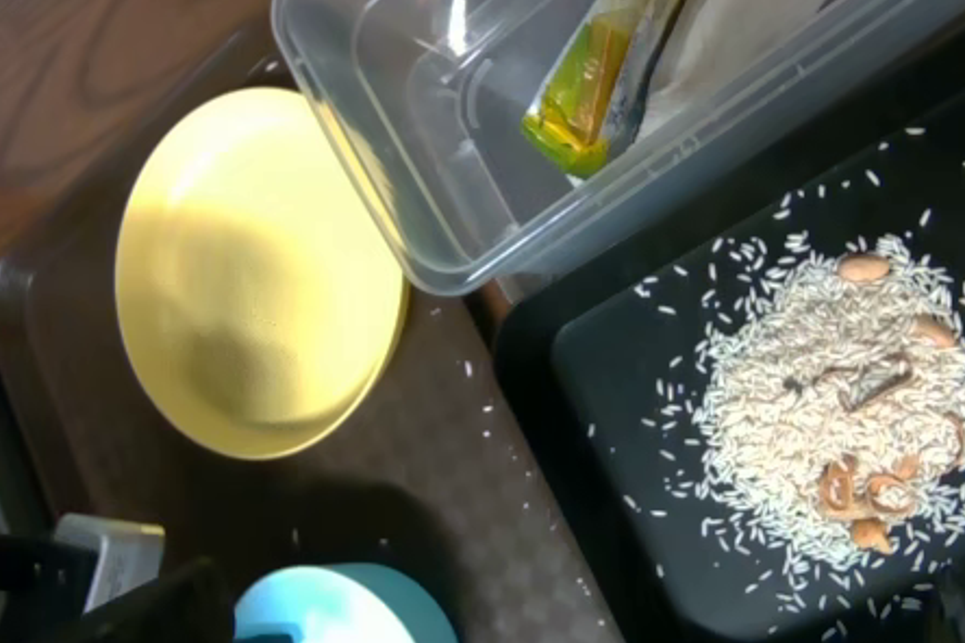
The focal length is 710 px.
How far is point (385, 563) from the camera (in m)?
0.35
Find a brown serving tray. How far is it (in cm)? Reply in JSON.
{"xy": [414, 496], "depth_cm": 34.3}
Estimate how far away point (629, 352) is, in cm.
30.3
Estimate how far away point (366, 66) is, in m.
0.27
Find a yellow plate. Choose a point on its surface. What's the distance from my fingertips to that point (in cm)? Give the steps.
Where the fingertips would meet: pixel (568, 625), depth: about 9.5 cm
Yellow plate: pixel (259, 274), depth: about 37.1 cm
Ahead = object depth - fingertip depth = 37.1 - 9.5 = 27.6 cm
Right of the fingertips: about -16.3 cm
Down from the fingertips: about -8.3 cm
Distance = sqrt(ahead^2 + right^2 + down^2) = sqrt(27.6^2 + (-16.3)^2 + (-8.3)^2) = 33.1 cm
